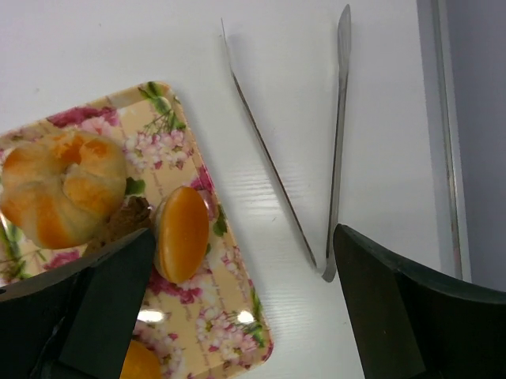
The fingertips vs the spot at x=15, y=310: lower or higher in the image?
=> higher
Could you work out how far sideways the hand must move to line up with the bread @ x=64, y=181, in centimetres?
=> 16 cm to the left
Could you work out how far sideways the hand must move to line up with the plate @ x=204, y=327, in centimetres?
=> 4 cm to the left
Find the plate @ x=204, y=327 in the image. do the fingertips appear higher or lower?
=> higher
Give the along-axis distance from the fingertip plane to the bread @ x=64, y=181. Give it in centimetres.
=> 9 cm
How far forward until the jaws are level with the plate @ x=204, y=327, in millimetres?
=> 13 mm
